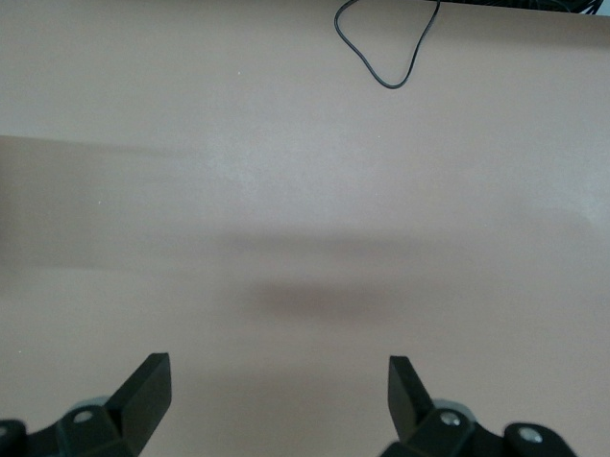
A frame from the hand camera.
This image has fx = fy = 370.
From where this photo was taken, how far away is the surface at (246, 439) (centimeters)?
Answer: The camera is separated from the surface at (246, 439) by 55.2 cm.
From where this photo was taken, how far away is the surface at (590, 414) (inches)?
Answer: The depth of the surface at (590, 414) is 22.1 in.
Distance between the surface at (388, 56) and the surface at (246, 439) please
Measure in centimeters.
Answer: The actual distance between the surface at (388, 56) and the surface at (246, 439) is close to 58.9 cm.
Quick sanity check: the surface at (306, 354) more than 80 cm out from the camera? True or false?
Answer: false
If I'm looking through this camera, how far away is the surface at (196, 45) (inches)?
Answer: The distance from the camera to the surface at (196, 45) is 19.6 in.
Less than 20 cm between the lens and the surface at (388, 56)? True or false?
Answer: false
